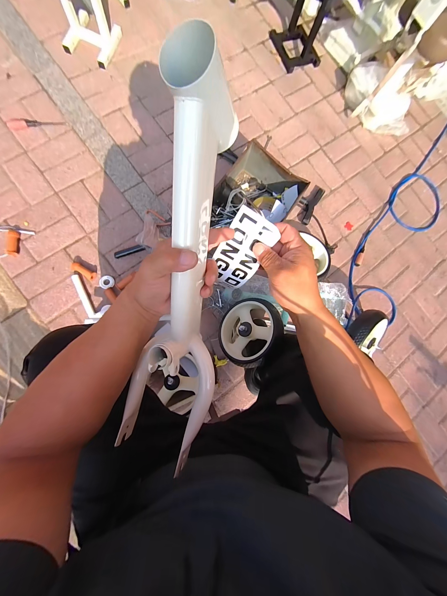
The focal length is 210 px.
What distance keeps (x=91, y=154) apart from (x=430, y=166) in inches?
63.34

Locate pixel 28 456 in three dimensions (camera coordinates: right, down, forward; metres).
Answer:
(-0.198, 0.160, 0.216)

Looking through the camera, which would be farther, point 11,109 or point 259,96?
point 259,96

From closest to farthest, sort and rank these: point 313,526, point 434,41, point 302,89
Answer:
point 313,526 < point 434,41 < point 302,89

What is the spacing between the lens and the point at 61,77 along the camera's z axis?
838 millimetres

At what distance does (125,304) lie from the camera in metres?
0.264

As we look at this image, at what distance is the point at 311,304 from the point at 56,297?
0.854 metres

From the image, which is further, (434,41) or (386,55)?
(386,55)

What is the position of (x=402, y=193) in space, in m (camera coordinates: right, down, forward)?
(0.881, -0.512, 1.052)

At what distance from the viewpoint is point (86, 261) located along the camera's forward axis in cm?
78.0

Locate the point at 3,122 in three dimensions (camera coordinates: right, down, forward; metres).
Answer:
(-0.807, -0.642, 0.784)

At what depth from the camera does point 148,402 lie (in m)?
0.424

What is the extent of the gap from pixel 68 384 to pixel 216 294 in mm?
642

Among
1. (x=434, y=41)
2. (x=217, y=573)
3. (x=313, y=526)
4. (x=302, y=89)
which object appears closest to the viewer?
(x=217, y=573)

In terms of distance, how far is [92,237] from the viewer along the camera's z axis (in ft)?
2.636

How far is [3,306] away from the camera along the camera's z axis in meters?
0.716

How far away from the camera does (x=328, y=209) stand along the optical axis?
0.983 metres

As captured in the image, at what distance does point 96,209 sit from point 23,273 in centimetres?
33.8

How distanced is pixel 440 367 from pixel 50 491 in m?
1.409

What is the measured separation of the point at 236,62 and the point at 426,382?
1688mm

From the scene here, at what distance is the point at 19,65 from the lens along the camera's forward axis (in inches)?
32.00

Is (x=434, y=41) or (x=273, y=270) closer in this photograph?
(x=273, y=270)

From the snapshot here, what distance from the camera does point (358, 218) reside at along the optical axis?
1.006 m
